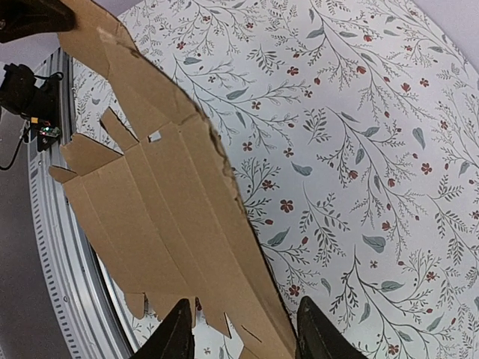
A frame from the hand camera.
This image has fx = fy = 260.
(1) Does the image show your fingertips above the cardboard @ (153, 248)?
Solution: no
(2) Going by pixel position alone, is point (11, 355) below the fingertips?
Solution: yes
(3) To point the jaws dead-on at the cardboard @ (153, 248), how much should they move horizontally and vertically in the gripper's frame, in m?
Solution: left 0.093m, down 0.088m
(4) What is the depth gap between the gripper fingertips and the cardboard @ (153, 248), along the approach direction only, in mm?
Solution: ~138mm
